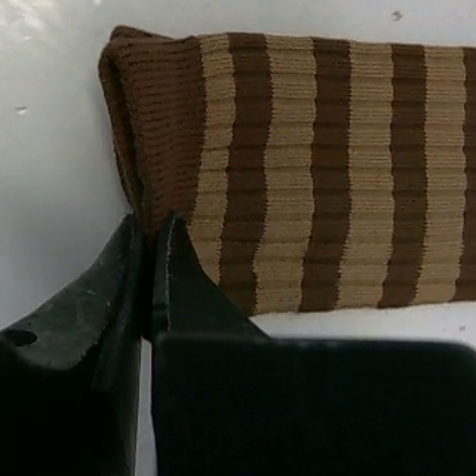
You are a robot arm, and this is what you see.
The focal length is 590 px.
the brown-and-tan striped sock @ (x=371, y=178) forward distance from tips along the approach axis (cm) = 2
